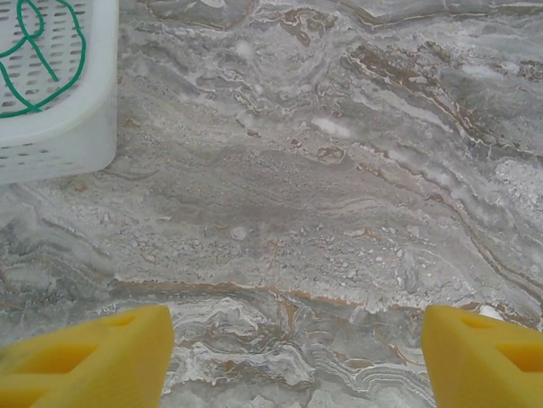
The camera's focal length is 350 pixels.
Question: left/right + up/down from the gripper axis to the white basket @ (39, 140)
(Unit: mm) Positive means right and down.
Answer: -114, -26

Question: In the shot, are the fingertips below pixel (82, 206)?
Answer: yes

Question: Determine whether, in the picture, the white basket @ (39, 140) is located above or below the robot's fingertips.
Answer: above

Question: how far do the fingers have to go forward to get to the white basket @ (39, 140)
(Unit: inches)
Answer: 3.1

